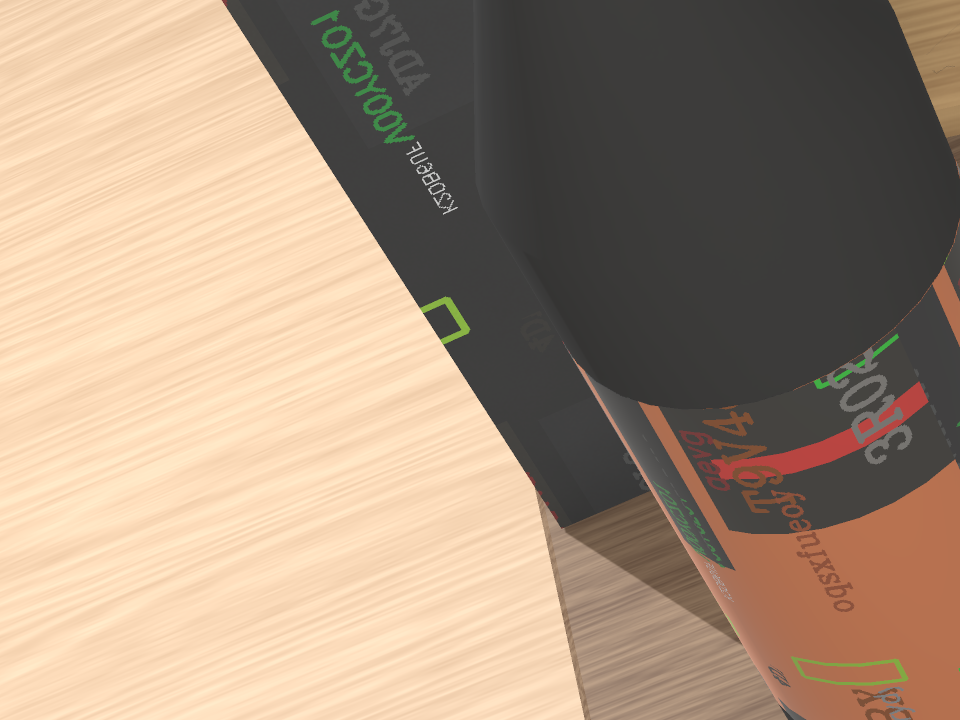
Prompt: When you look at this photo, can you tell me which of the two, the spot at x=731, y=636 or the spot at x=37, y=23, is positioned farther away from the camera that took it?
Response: The spot at x=37, y=23.

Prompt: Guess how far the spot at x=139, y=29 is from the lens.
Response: Roughly 218 centimetres.

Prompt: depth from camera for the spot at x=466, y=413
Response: Roughly 171 centimetres.

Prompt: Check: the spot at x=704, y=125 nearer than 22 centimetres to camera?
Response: Nope.

